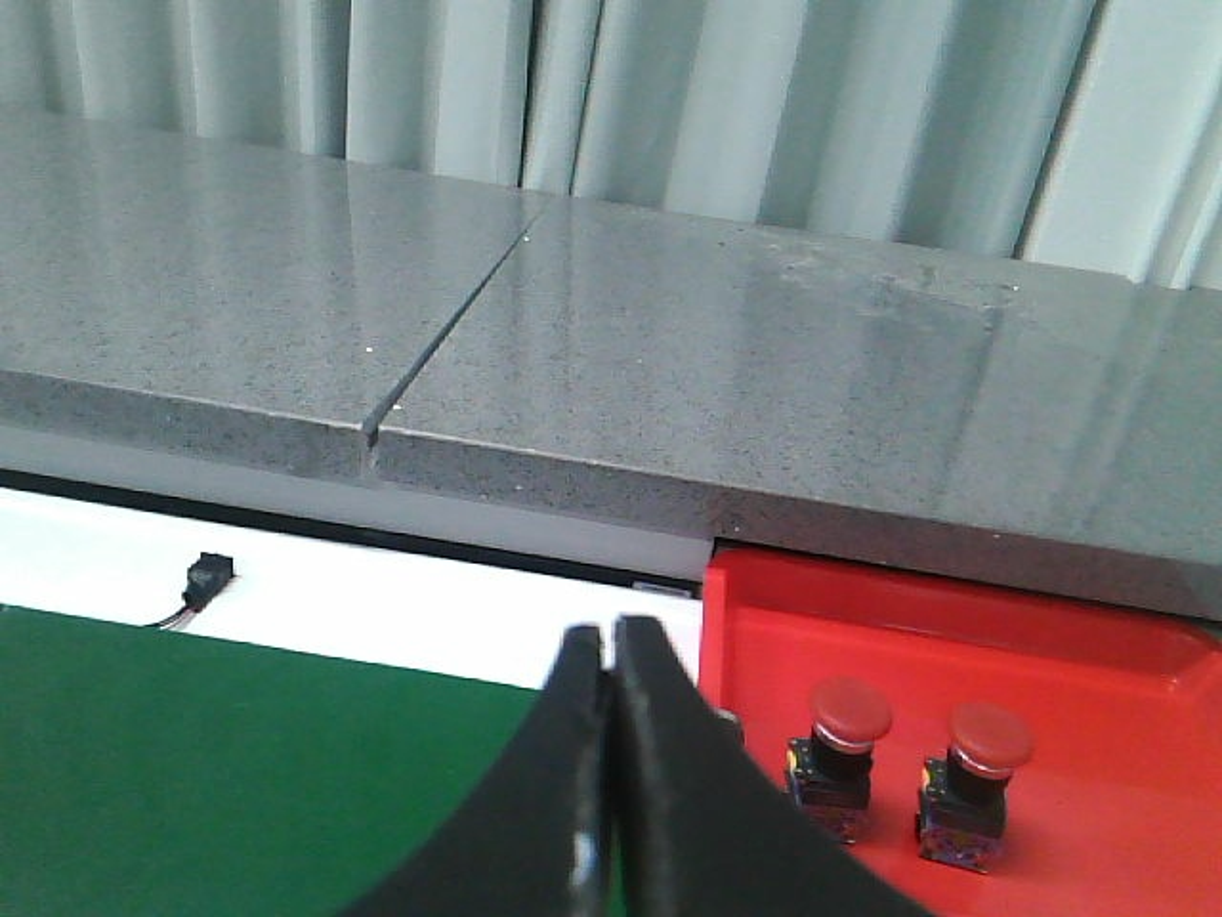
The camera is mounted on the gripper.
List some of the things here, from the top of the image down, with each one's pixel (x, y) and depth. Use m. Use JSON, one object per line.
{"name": "gray stone slab", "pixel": [167, 293], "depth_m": 0.735}
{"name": "gray stone slab", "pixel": [997, 421], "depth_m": 0.700}
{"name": "small black connector", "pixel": [210, 572], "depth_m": 0.574}
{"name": "dark green mat", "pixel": [144, 772], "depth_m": 0.366}
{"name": "red tray", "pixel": [1117, 810], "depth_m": 0.493}

